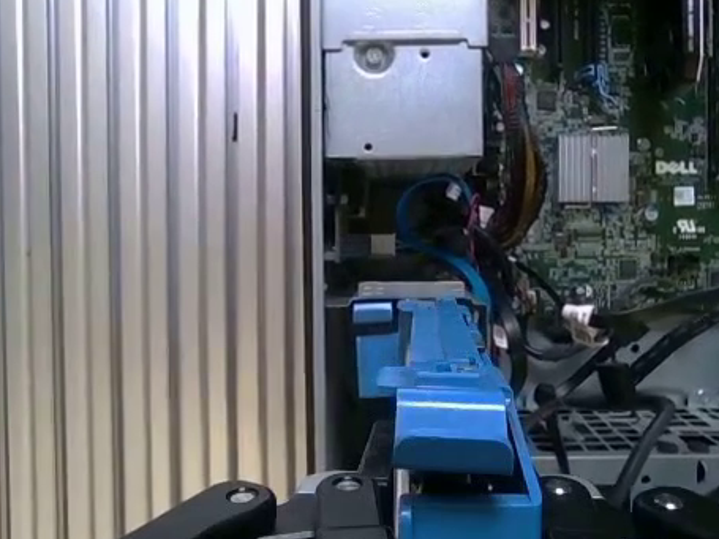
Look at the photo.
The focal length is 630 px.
- Please tell me the depth of the spot at pixel column 201, row 146 as seen from the camera.
- 42.1 centimeters
- What depth does the camera see the spot at pixel column 384, row 122 at?
- 24.5 centimeters
- Depth-wise, the spot at pixel column 618, row 340 or the spot at pixel column 430, row 84: which comes first?
- the spot at pixel column 430, row 84
- Need depth of the spot at pixel column 98, row 421 from the camera.
- 43.3 centimeters
- camera to the spot at pixel column 120, row 27 distance pls
- 41.9 centimeters
- If you measured straight from the spot at pixel column 98, row 421 to the spot at pixel column 430, row 84 with a ruler, what would you get?
- 32.9 centimeters
